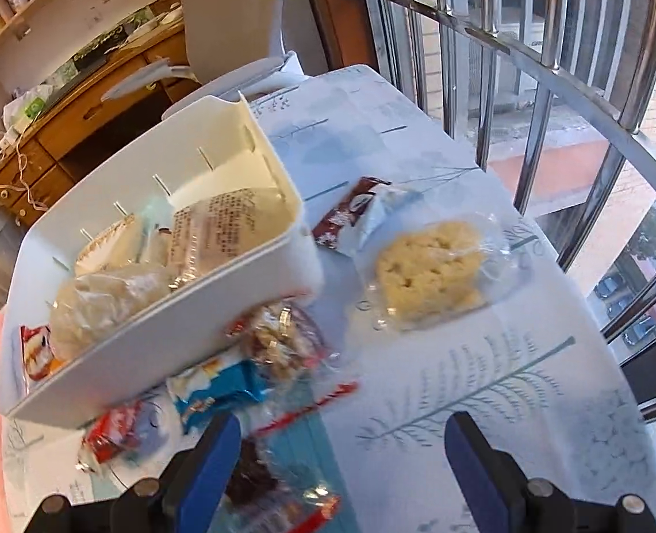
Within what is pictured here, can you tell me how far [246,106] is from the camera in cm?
28.6

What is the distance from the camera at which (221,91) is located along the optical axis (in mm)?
502

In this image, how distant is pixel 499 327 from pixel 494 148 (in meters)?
1.225

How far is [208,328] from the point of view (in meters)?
0.217

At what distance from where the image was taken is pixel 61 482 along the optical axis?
0.224 metres

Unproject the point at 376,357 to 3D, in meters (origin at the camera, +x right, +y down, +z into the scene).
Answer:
(0.032, 0.059, 0.225)

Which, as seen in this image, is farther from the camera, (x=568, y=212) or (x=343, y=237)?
(x=568, y=212)

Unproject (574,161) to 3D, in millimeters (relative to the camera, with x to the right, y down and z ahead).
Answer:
(1107, -534, 1283)

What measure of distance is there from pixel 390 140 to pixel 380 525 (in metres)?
0.336

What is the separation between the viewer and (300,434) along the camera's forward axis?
20.7 cm

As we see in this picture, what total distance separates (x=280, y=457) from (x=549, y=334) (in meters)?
0.200

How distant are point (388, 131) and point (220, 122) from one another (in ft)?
0.588

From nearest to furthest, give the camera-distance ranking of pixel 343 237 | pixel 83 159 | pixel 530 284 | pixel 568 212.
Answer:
pixel 530 284, pixel 343 237, pixel 83 159, pixel 568 212

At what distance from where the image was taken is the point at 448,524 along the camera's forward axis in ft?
0.508

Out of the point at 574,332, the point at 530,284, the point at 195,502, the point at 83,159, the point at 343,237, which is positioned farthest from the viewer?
the point at 83,159

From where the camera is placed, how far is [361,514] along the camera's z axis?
0.171 m

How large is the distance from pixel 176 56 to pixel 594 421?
1.204m

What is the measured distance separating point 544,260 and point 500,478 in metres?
0.215

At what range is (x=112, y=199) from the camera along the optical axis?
1.159ft

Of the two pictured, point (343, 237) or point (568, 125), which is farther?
point (568, 125)

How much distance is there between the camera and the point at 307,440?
0.671ft

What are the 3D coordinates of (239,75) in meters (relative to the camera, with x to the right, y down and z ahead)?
(-0.149, -0.329, 0.521)
